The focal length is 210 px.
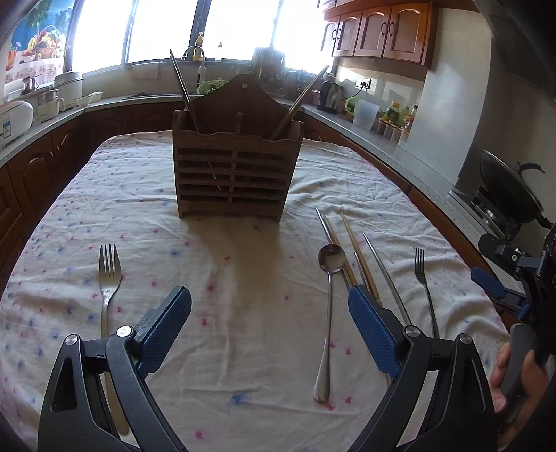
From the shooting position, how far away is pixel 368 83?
126.1 cm

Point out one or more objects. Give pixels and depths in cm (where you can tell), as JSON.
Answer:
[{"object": "white dotted cloth", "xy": [243, 243], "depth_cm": 25.5}, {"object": "slatted wooden utensil holder", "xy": [236, 170], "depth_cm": 24.5}, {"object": "spoon", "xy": [330, 275], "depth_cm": 24.0}, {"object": "stove", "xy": [491, 215]}]

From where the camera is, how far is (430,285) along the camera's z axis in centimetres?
24.6

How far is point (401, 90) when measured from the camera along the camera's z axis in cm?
97.2

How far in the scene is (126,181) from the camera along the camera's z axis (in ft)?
1.046

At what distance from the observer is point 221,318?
17.7 centimetres

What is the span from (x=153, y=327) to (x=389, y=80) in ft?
5.620

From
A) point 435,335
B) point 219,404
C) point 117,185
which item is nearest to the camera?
point 219,404

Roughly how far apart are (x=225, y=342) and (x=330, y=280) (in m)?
0.135

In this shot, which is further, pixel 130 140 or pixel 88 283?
pixel 130 140

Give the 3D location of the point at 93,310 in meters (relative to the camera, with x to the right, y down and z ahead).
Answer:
(-0.167, 0.079, 0.143)

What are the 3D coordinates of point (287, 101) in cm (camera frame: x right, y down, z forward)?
(14.0, -90.3, 133.3)

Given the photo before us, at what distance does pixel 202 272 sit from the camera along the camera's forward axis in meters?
0.211

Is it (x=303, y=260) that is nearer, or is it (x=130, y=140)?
(x=303, y=260)

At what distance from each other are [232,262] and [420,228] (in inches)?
15.13

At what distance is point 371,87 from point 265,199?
1.631 metres

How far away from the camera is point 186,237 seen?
24.5 centimetres

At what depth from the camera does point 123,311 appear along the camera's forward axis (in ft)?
0.508
